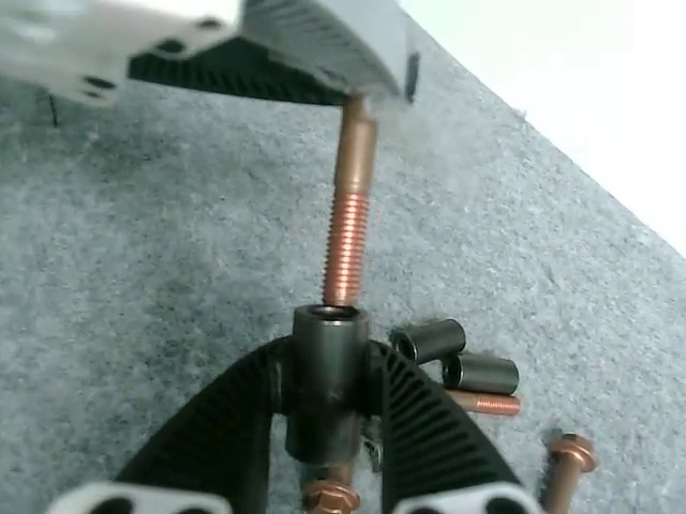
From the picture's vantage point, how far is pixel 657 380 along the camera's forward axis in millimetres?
290

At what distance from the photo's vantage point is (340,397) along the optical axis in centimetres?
11.2

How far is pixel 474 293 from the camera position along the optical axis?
279mm

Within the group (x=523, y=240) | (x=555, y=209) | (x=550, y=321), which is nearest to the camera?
(x=550, y=321)

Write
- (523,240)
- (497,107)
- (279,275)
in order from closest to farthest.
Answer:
(279,275)
(523,240)
(497,107)

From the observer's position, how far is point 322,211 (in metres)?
0.27

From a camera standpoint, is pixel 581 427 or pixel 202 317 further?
pixel 581 427

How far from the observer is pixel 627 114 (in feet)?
1.33

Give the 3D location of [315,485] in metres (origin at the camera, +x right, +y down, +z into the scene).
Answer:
(-0.014, 0.081, 0.171)

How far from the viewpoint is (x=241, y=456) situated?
0.09 meters

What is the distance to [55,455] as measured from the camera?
0.15 metres

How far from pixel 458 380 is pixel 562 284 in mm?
136

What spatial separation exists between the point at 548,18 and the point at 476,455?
1.460 feet

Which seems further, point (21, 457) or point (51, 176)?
point (51, 176)

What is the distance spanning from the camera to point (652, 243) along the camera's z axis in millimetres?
395

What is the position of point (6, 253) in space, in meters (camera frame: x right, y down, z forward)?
(-0.137, -0.002, 0.190)

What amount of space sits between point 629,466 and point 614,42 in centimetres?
33.0

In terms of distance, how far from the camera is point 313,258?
249mm

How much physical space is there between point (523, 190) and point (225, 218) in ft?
0.79

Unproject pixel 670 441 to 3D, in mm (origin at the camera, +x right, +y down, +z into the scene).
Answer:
(170, 100, 261)

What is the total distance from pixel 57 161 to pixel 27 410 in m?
0.12

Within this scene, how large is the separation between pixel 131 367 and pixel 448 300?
0.527ft

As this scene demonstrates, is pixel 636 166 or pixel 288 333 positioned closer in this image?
pixel 288 333
